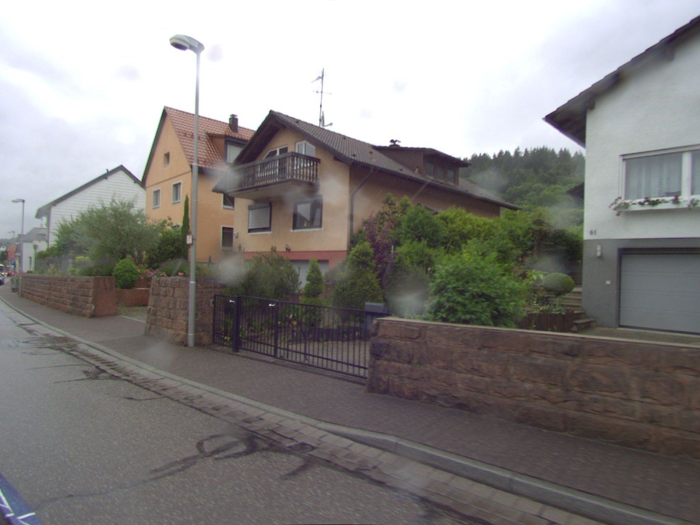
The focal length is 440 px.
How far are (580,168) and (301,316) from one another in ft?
28.8

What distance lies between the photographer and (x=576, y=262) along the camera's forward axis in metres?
17.7

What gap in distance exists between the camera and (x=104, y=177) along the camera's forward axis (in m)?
40.3

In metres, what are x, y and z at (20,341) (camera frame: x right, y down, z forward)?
(-7.67, 1.79, 9.92)

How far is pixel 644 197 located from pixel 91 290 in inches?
671

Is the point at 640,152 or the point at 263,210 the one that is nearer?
the point at 640,152

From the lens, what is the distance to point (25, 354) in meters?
8.20

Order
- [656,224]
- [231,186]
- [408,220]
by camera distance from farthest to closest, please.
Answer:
[231,186] → [408,220] → [656,224]

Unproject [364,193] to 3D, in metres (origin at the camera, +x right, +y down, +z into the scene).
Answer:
(0.56, -2.75, 17.84)

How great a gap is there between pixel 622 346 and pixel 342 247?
10.2 meters

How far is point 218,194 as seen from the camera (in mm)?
28717

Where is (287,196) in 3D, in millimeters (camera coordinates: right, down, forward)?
(-2872, -2972, 19962)

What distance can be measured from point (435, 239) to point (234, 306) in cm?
804

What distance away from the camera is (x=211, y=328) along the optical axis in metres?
9.54

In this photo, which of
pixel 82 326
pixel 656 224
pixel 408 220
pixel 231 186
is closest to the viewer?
pixel 656 224

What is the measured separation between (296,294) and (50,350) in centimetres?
560

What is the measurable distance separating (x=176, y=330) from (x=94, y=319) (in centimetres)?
662

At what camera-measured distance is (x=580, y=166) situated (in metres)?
12.6

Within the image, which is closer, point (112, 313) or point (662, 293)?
point (662, 293)

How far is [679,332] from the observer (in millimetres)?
11194

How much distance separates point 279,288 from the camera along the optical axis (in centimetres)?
1127

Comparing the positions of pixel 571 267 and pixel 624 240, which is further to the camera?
pixel 571 267

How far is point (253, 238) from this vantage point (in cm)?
2174
